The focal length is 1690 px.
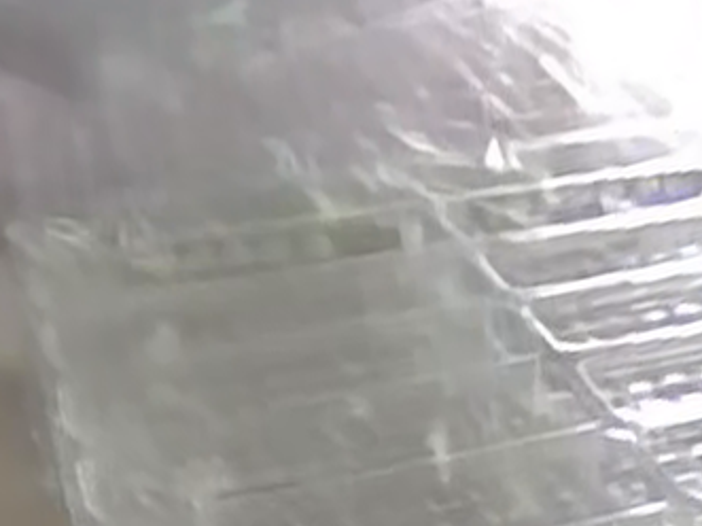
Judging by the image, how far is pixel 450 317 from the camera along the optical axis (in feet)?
2.064

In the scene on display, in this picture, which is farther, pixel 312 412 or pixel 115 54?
pixel 115 54

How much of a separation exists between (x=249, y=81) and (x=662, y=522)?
45.2 cm

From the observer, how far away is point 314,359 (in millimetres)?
621

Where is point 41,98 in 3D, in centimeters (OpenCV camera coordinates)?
(-14.2, -7.6, 80.0)

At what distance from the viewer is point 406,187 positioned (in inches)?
27.87

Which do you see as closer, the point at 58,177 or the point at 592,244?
the point at 592,244

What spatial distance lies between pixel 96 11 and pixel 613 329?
1.099 ft

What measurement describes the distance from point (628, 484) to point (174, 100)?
0.400 metres

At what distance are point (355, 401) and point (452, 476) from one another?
5.7 centimetres

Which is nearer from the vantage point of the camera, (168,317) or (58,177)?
(168,317)

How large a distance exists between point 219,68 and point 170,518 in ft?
1.192

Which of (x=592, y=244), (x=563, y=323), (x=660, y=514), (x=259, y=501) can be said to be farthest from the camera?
(x=592, y=244)

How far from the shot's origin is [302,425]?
588 mm

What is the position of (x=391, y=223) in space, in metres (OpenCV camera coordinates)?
(0.017, -0.017, 0.714)

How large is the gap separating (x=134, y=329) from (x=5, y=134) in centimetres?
20.7

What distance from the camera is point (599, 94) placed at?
0.860m

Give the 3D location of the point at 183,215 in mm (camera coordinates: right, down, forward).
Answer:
(-69, -20, 714)

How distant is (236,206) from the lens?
724mm

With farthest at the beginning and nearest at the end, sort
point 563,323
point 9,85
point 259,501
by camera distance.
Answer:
point 9,85 → point 563,323 → point 259,501

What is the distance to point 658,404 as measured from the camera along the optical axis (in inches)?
22.35

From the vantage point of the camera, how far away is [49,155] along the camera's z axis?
0.817m

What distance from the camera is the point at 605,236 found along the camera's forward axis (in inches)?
27.57
